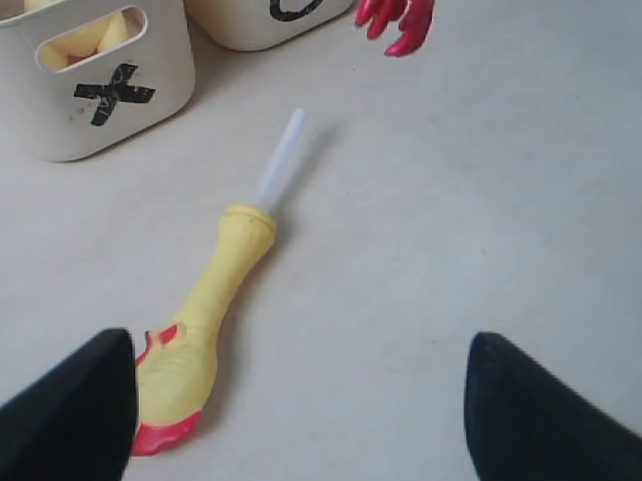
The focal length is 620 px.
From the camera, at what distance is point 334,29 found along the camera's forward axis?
58.8 cm

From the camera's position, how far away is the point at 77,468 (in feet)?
0.304

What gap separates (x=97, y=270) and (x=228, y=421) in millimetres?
150

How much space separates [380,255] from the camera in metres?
0.445

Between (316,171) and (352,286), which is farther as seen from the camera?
(316,171)

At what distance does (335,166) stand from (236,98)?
0.387ft

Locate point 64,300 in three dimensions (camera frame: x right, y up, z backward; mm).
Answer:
(-178, -42, -434)

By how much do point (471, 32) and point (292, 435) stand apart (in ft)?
1.306

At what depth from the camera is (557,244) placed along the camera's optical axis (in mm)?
445

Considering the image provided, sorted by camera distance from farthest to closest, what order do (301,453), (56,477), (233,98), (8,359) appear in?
(233,98) → (8,359) → (301,453) → (56,477)

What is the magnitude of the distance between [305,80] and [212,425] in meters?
0.308

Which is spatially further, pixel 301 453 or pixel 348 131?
pixel 348 131

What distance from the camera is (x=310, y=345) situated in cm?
40.9

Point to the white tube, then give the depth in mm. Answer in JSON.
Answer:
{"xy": [280, 162], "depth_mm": 493}

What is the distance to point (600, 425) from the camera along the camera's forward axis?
0.289 ft

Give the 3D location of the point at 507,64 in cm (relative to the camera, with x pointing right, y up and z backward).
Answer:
(16.3, 15.5, -55.1)

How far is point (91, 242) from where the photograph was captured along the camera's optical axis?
1.509 feet

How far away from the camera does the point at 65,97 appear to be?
1.457 ft
